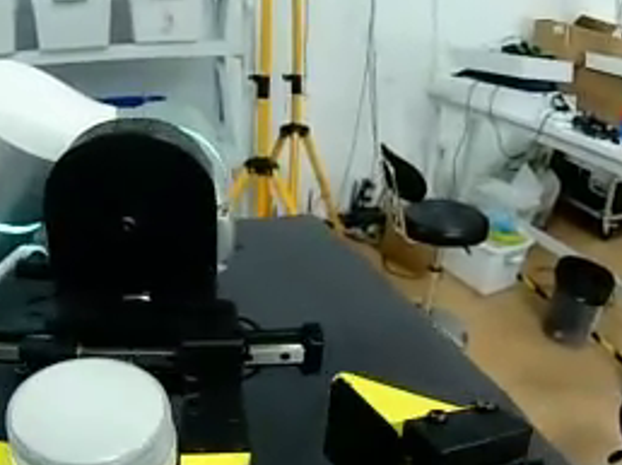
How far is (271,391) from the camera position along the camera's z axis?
15.82 inches

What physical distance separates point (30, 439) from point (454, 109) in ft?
8.72

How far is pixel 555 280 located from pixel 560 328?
0.617 ft

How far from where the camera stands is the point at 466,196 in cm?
279.1

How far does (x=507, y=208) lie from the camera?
264.1 cm

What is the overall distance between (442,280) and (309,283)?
183.2 cm

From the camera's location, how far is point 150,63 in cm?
197.7

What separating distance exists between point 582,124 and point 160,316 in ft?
6.71

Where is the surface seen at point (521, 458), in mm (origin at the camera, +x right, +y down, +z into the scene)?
(40, 39, 78)

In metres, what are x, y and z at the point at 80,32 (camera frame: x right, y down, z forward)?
(-0.715, -0.656, 1.426)

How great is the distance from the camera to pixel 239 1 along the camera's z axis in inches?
65.53

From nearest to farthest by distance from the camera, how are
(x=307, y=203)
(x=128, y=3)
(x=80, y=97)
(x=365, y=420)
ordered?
(x=365, y=420) < (x=80, y=97) < (x=128, y=3) < (x=307, y=203)

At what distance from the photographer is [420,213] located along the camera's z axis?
5.642 feet

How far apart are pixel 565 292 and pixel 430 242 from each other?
689mm

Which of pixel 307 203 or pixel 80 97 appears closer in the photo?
pixel 80 97

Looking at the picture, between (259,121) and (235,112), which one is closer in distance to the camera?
(259,121)

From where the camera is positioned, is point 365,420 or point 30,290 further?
point 30,290

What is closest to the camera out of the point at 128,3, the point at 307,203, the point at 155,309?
the point at 155,309

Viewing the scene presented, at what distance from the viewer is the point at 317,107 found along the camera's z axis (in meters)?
2.41

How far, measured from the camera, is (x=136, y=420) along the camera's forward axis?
10.1cm

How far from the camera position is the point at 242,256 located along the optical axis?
620 mm

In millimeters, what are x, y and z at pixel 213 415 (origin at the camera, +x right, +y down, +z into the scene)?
(-28, 58, 151)

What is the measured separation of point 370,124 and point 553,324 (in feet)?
4.38
